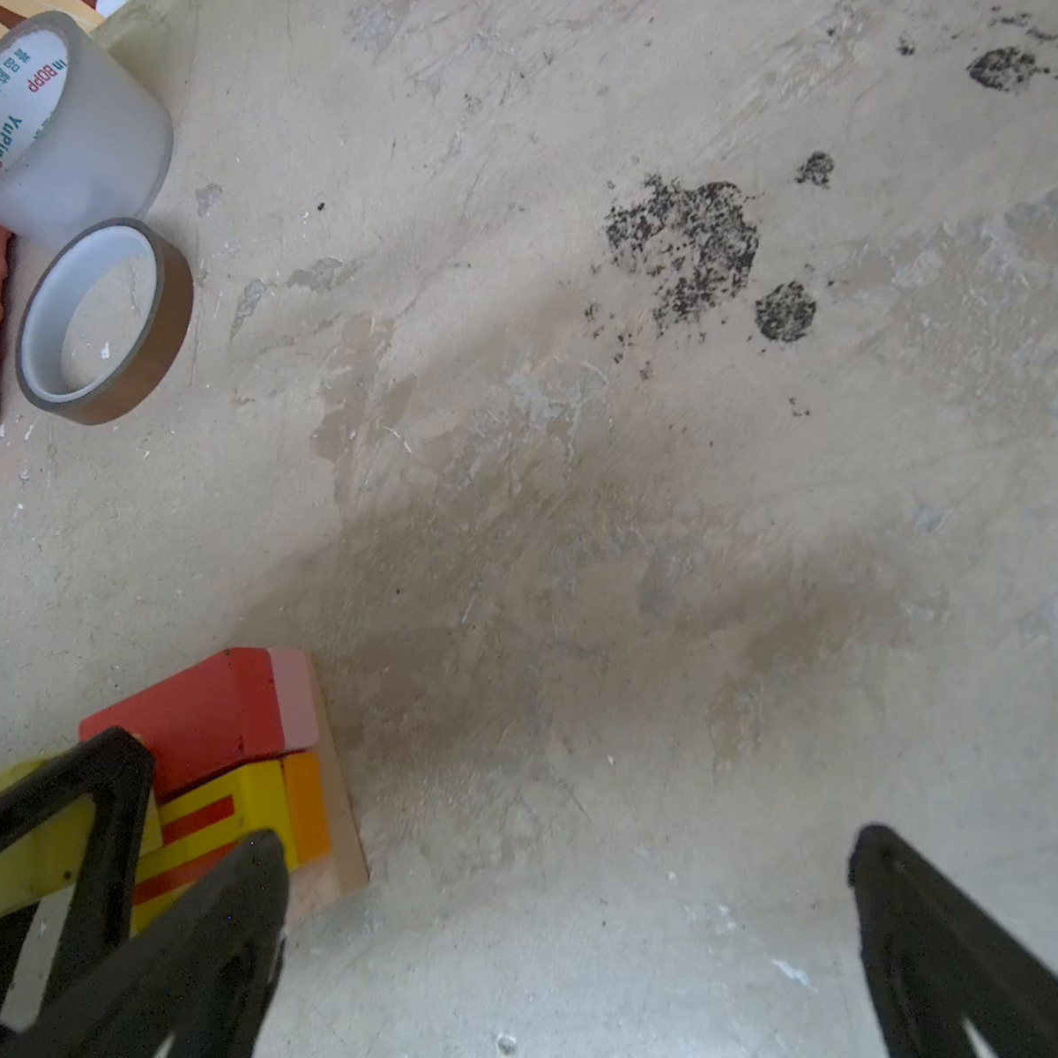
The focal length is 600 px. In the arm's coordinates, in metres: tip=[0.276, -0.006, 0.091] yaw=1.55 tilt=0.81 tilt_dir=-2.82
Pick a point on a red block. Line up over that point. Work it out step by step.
Red block: pixel (210, 725)
Where the gripper would land: (651, 798)
Error right in the picture ≈ -0.113 m
Error up in the picture ≈ 0.019 m
Picture right, in the arm's axes = (cos(yaw), sin(yaw)) = (cos(1.55), sin(1.55)) = (0.021, 1.000)
Picture up, in the arm's axes = (-sin(yaw), cos(yaw)) = (-1.000, 0.021)
Move = error right × picture right + error up × picture up = -0.113 × (0.021, 1.000) + 0.019 × (-1.000, 0.021) = (-0.021, -0.113) m
New position = tip + move = (0.276, -0.006) + (-0.021, -0.113) = (0.255, -0.119) m
Distance to move = √((-0.021)² + (-0.113)²) = 0.115 m
Lined up already (within 0.02 m)? 0.115 ≥ 0.02, so no
